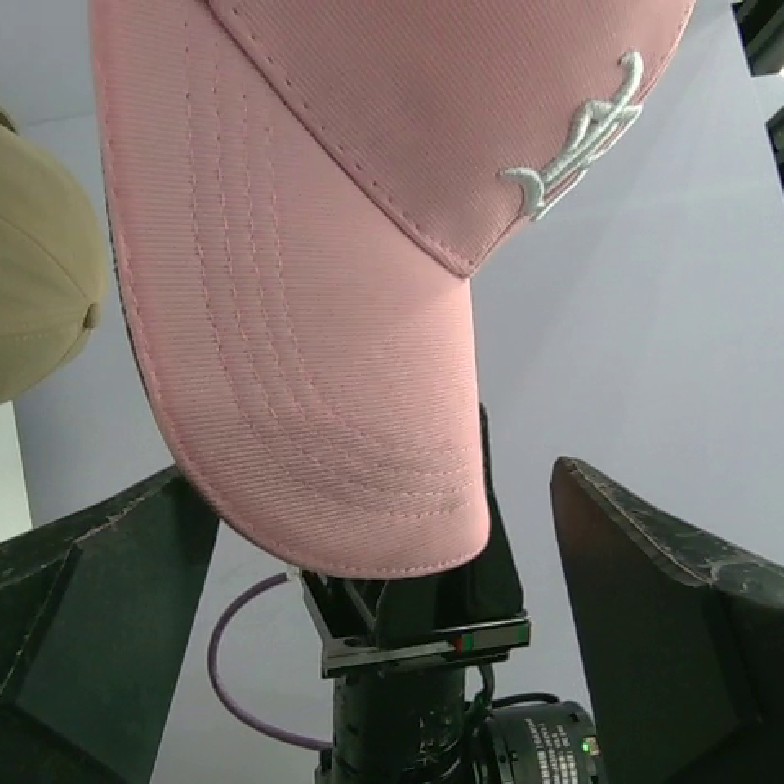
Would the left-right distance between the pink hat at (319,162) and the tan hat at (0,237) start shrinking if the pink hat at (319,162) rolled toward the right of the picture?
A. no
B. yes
A
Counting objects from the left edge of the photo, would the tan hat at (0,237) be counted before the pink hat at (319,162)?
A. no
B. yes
B
